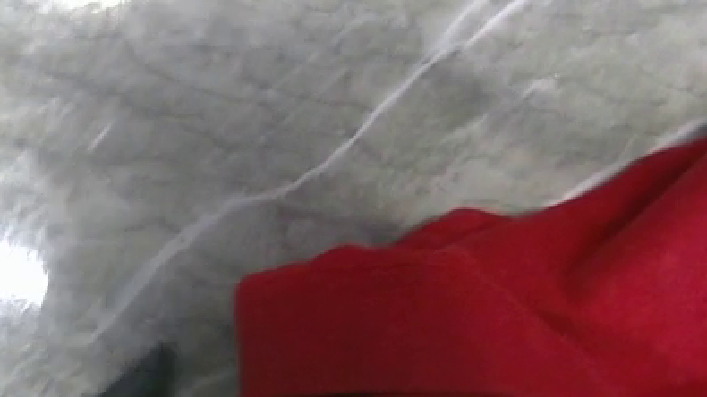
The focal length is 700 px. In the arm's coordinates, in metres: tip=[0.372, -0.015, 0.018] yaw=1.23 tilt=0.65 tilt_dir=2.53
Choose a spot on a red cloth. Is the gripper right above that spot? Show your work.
Red cloth: pixel (638, 340)
Spot straight below the gripper: (247, 366)
Gap right in the picture ≈ 0.083 m
Gap up in the picture ≈ 0.005 m
Picture right, in the arm's axes = (cos(yaw), sin(yaw)) = (cos(1.23), sin(1.23)) = (0.334, 0.942)
Picture up, in the arm's axes = (-sin(yaw), cos(yaw)) = (-0.942, 0.334)
Move = gap right × picture right + gap up × picture up = 0.083 × (0.334, 0.942) + 0.005 × (-0.942, 0.334) = (0.023, 0.080) m
Goal = tip + move = (0.372, -0.015) + (0.023, 0.080) = (0.395, 0.065) m
Distance to move = √(0.023² + 0.080²) = 0.083 m
Lined up (within 0.02 m)? 0.083 ≥ 0.02, so no
